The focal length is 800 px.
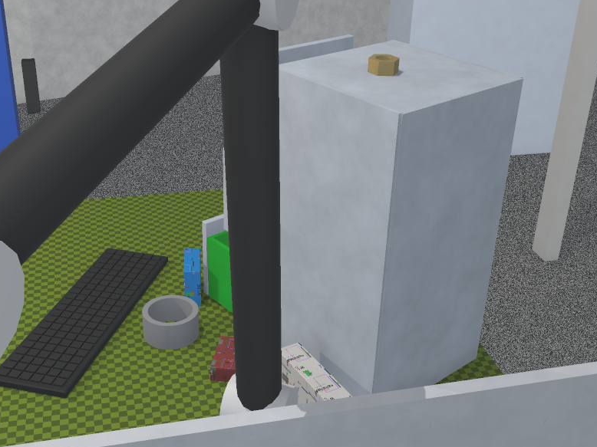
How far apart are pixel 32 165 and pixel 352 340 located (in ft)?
2.557

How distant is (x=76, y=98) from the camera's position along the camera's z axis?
0.516 m

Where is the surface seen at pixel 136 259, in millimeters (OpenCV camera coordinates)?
(-318, 71, 1577)

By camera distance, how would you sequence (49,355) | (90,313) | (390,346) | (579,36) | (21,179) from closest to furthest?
(21,179), (390,346), (49,355), (90,313), (579,36)

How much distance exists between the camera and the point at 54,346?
4.324 feet

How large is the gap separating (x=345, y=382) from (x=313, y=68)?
0.474 m

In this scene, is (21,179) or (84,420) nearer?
(21,179)

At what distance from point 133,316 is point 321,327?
1.280 ft

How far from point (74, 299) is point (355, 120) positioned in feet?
2.244

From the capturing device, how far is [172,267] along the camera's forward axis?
1.586 metres

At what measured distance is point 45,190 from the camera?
46.2cm

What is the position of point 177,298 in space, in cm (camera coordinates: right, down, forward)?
(-21.1, 13.2, 140.2)

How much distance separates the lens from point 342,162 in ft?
3.554

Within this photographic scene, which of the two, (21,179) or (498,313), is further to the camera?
(498,313)

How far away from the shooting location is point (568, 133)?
2.724 meters

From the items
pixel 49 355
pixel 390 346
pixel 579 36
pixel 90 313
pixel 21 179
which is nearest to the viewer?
pixel 21 179

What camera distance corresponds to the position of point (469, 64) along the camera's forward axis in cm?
118.5

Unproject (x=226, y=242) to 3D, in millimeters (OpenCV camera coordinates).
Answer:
(-131, 35, 1459)

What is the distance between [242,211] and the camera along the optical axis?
81.5 cm

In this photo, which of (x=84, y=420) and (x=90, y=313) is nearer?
(x=84, y=420)

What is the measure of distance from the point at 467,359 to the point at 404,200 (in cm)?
41.2

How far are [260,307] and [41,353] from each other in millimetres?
574

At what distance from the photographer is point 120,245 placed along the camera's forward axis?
1.658 m
